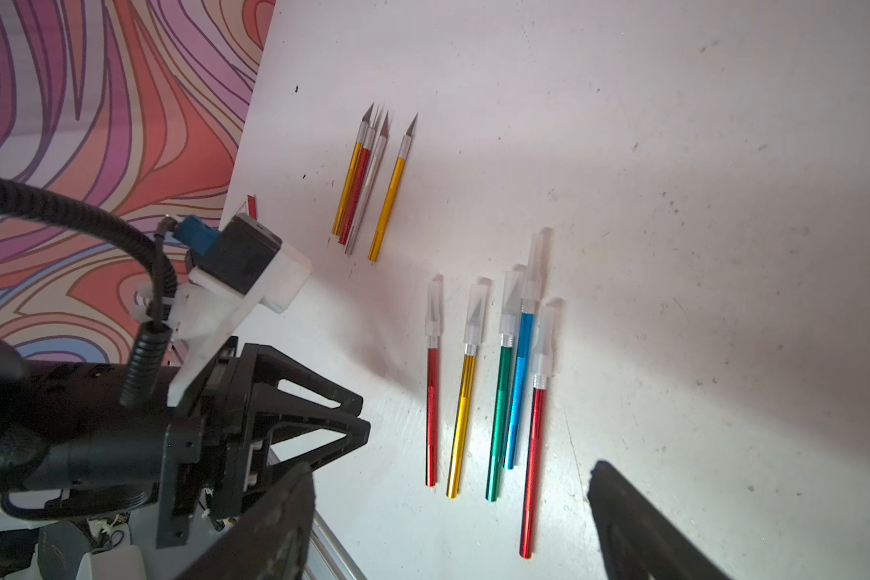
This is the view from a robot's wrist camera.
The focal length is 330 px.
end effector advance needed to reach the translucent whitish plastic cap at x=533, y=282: 5in
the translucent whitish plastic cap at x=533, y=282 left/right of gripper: Right
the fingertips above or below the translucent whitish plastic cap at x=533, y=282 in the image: Below
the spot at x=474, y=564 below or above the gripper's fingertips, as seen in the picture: Below
